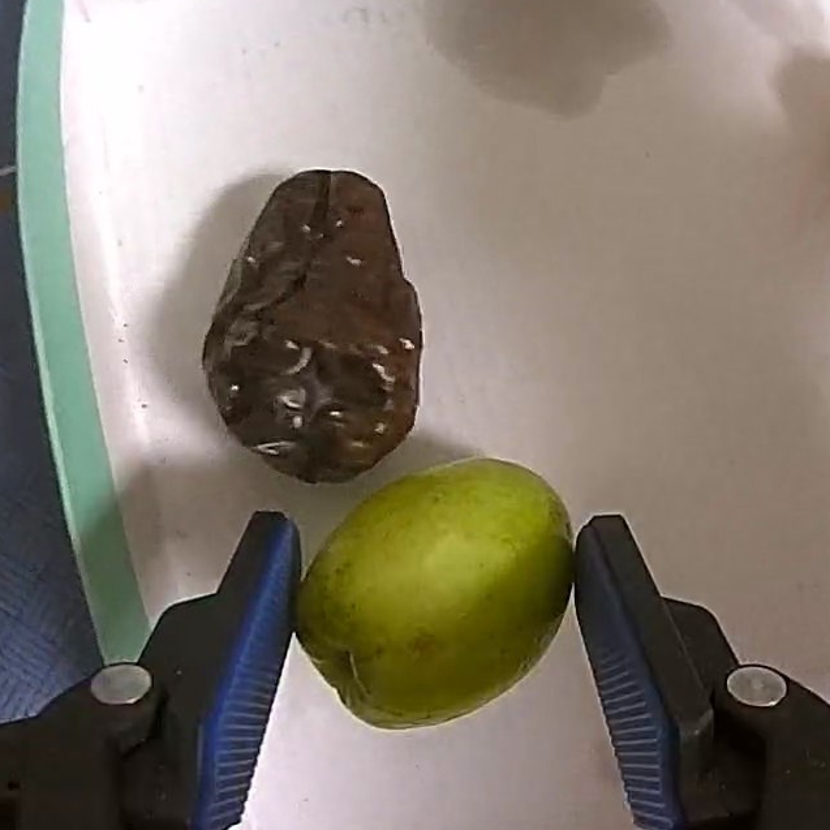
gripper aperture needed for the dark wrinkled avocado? 3.5 cm.
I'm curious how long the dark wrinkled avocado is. 5.4 cm.
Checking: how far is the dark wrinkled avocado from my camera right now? 12.3 cm.
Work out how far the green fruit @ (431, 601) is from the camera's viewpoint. 10.0 cm.
